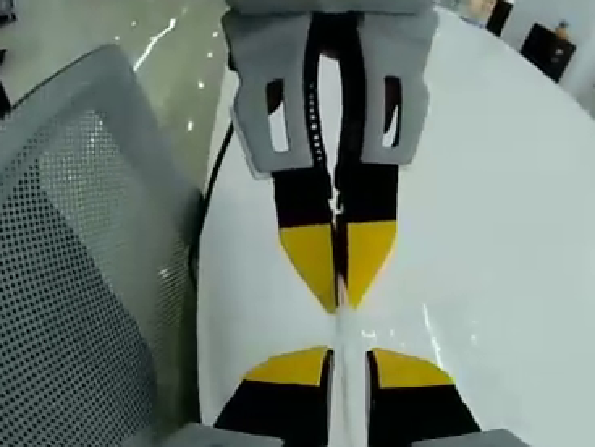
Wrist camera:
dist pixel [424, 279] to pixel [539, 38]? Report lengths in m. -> approx. 2.285 meters
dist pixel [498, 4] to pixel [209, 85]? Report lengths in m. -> approx. 2.370 meters
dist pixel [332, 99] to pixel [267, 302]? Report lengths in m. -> approx. 0.340 meters
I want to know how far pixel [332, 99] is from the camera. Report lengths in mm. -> approx. 490 millimeters
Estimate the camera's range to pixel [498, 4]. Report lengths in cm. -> approx. 203.2 centimeters
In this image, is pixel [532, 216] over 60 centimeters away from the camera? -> no
